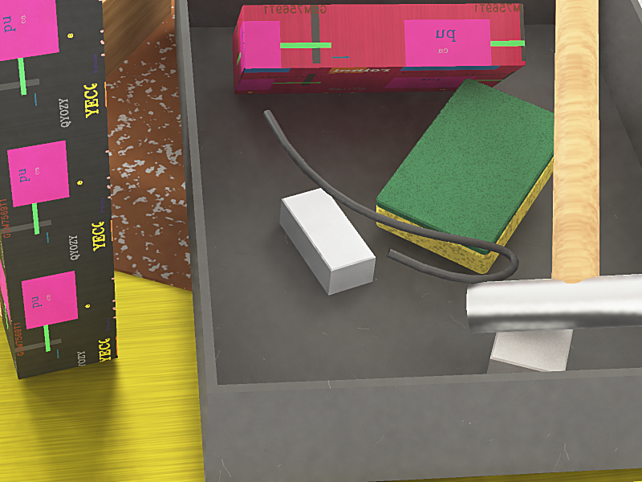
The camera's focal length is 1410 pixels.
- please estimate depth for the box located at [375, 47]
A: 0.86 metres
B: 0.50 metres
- A
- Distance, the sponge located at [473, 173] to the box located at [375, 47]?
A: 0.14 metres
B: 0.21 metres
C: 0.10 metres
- C
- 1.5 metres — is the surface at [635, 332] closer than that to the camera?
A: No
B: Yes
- B
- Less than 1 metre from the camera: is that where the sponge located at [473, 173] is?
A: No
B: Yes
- B
